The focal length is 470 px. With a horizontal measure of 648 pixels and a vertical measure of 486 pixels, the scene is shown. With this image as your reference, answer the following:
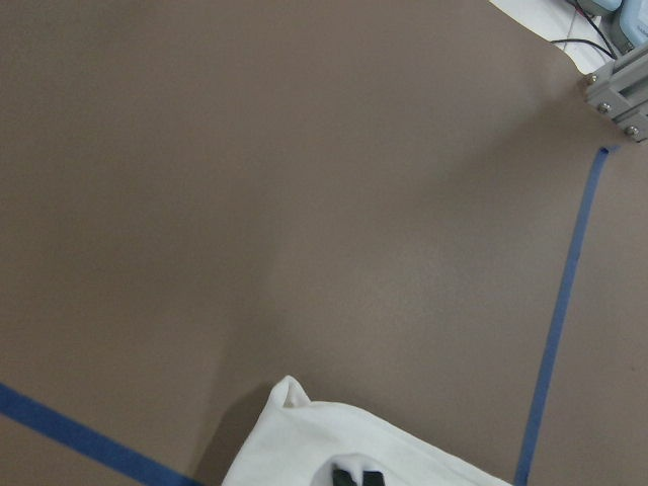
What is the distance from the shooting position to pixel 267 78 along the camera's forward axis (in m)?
0.290

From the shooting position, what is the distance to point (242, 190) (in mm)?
264

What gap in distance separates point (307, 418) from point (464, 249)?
149 millimetres

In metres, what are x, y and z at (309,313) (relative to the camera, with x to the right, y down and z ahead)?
(-0.008, 0.037, 0.259)

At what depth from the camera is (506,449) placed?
11.04 inches

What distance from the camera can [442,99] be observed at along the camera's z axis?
33.8cm

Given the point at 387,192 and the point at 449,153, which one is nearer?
the point at 387,192

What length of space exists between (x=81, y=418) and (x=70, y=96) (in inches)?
6.27

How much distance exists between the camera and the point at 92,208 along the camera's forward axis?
0.233m

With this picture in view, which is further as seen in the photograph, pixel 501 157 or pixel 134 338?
pixel 501 157

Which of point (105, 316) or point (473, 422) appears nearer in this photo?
point (105, 316)

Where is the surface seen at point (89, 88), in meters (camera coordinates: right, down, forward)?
(-0.124, -0.083, 0.248)

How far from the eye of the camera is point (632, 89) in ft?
1.198

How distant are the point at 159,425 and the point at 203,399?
0.022 meters

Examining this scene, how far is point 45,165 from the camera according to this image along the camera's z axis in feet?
0.753

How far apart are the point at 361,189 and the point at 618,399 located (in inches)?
9.02

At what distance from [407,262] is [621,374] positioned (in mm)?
181

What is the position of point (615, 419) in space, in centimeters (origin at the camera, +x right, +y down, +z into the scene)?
(19.7, 11.8, 31.7)

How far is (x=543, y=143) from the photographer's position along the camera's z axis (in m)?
0.365

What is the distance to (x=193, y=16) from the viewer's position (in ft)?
0.926

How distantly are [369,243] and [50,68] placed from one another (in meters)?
0.196

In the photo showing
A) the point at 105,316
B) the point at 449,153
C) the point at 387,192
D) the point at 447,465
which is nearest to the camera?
the point at 105,316

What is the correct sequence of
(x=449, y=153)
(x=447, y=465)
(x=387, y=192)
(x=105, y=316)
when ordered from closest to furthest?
(x=105, y=316), (x=447, y=465), (x=387, y=192), (x=449, y=153)
